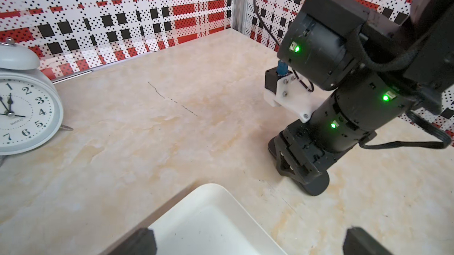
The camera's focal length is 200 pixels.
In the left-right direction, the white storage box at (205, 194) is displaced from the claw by 53 mm left.
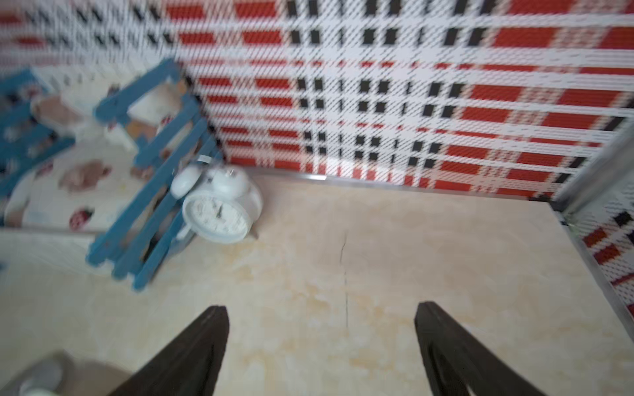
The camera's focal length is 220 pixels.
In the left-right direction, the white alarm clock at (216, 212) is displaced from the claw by 161 mm left.
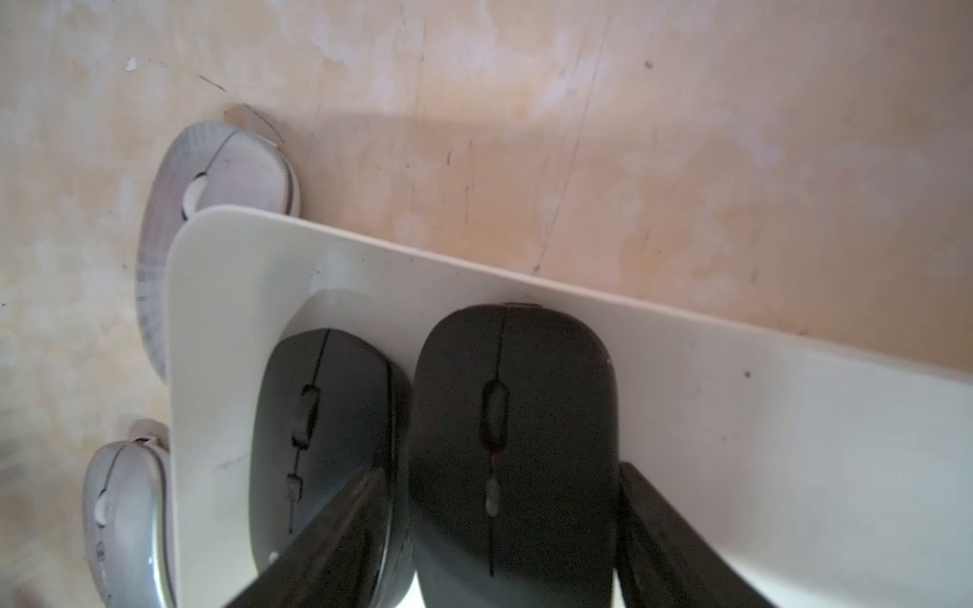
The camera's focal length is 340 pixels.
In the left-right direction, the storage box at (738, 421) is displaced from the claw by 64 mm right.
